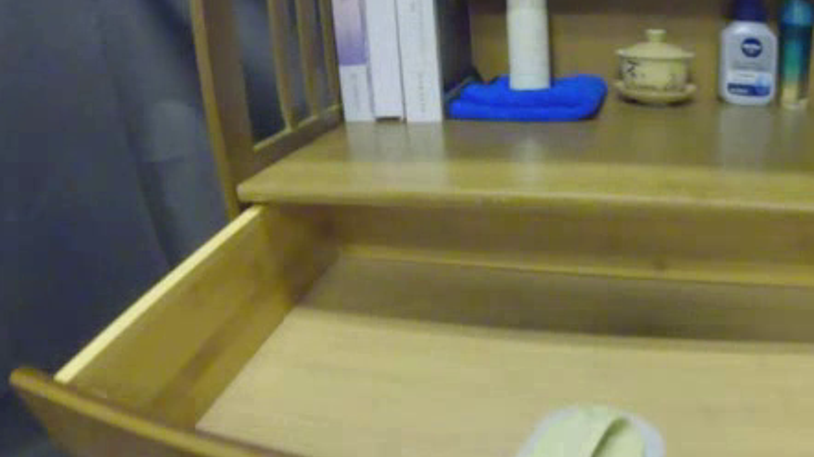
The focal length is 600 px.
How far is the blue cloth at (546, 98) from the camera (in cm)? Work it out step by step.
Actual size: about 15.0 cm
Endpoints: (451, 100), (602, 97)
Size in the image = sqrt((602 - 451)^2 + (100 - 97)^2) = 151 px
Depth = focal length * actual size / size in the image = 600 * 15.0 / 151 = 59.6 cm
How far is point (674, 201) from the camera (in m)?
0.354
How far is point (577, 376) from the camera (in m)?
0.384
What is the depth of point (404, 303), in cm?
48.3
